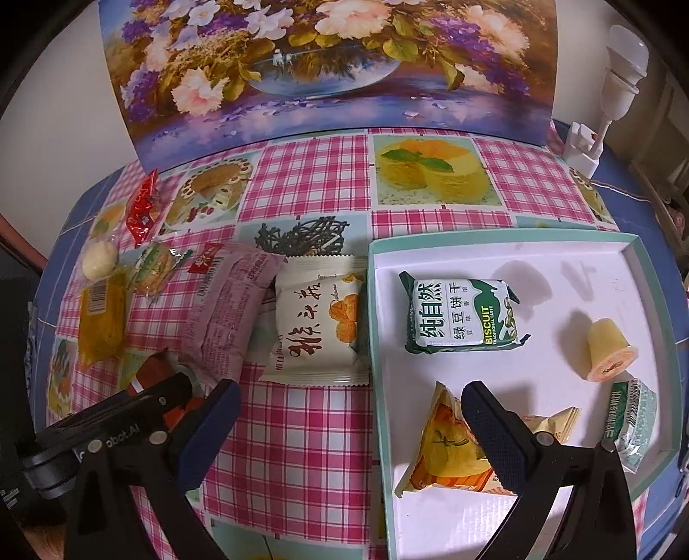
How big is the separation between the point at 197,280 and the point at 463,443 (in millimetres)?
228

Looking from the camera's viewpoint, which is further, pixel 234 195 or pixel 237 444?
pixel 234 195

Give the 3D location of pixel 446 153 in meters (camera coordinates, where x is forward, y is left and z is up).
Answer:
(0.228, -0.100, 0.154)

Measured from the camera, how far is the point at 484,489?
94 millimetres

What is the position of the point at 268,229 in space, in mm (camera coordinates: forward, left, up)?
(213, 69, 63)

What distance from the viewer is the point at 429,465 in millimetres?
105

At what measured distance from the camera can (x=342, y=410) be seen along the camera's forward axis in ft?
0.501

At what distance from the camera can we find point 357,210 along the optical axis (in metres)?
0.209

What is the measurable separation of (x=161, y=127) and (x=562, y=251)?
0.492 metres

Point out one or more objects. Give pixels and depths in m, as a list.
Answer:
- teal tray [508, 235]: 0.158 m
- white pastry pack [319, 319]: 0.157 m

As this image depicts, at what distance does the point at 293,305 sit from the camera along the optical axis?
164 millimetres

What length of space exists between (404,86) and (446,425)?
1.010 feet

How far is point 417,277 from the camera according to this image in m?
0.174

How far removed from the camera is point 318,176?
0.231 metres

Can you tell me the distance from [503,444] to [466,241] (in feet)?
0.439

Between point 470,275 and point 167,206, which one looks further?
point 167,206

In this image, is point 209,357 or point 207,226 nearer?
point 209,357

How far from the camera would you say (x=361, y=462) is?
0.139 m
